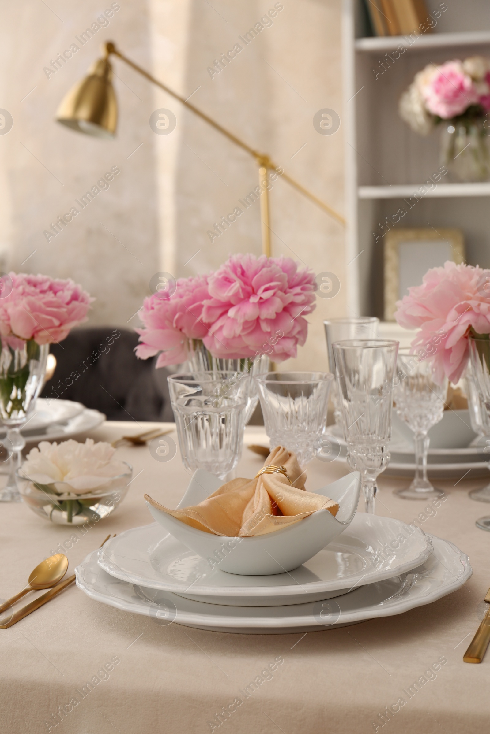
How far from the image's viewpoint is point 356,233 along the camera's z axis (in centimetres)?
246

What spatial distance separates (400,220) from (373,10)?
0.71 m

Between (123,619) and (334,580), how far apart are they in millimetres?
183

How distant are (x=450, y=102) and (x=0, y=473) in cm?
189

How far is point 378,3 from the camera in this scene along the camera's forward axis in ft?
7.79

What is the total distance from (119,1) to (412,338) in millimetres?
1832

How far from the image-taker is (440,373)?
2.98 feet

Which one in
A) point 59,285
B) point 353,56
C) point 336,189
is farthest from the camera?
point 336,189

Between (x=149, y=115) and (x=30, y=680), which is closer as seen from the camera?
(x=30, y=680)

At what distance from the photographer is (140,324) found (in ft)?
9.49

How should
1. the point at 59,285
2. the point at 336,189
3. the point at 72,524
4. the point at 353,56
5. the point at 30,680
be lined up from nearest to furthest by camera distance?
the point at 30,680, the point at 72,524, the point at 59,285, the point at 353,56, the point at 336,189

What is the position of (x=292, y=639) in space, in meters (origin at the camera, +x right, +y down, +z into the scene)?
(0.04, 0.22, 0.58)

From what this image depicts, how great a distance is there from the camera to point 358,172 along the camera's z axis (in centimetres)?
248

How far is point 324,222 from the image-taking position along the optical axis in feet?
9.44

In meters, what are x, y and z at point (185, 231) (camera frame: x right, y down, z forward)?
(-0.25, -0.56, 3.05)

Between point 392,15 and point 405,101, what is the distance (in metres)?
0.27

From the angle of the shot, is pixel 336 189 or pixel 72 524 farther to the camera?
pixel 336 189

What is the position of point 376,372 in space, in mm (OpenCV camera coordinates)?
(138, 5, 770)

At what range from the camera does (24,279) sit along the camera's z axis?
42.1 inches

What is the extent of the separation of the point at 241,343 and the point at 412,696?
0.51 m

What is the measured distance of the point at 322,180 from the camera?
2838 mm

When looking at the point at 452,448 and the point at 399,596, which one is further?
the point at 452,448

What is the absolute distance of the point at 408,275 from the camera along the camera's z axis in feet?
8.39
